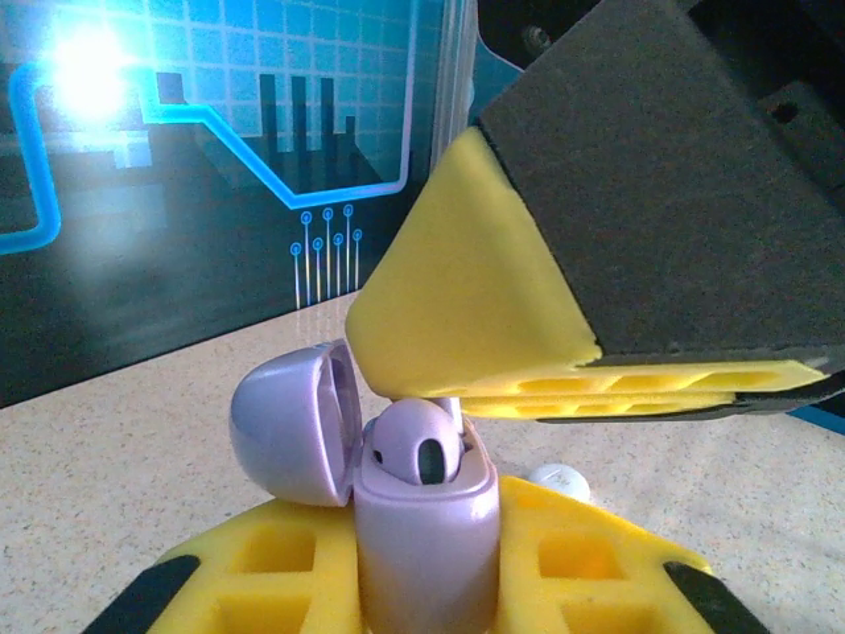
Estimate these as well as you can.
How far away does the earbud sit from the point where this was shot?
6.7 cm.

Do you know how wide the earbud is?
1.2 cm.

